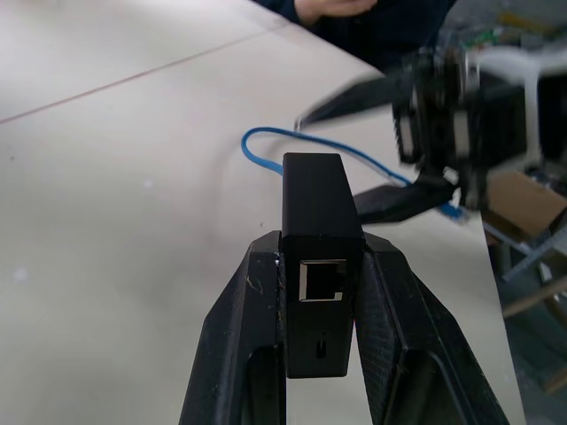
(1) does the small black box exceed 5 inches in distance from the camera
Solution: no
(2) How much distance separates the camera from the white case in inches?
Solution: white case not found
